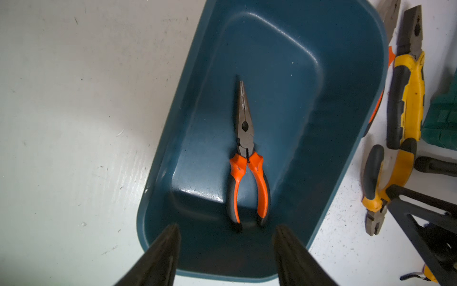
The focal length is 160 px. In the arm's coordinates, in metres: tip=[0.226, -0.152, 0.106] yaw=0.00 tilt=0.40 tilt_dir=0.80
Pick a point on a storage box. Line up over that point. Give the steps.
Storage box: at (346, 123)
Where the gripper would land: (204, 173)
Gap right in the image ≈ 0.141 m
Gap up in the image ≈ 0.054 m
Image right, in the arm's axes = (cos(yaw), sin(yaw)) = (cos(0.00), sin(0.00)) = (1.000, 0.000)
Image up, in the arm's axes = (-sin(yaw), cos(yaw)) = (0.000, 1.000)
Move = gap right × image right + gap up × image up = 0.141 × (1.000, 0.000) + 0.054 × (0.000, 1.000) = (0.141, 0.054) m
Target = tip + move = (0.226, -0.152) + (0.141, 0.054) = (0.367, -0.098) m
Length of the move = √(0.141² + 0.054²) = 0.151 m
Already lined up (within 0.02 m)? 0.151 ≥ 0.02, so no
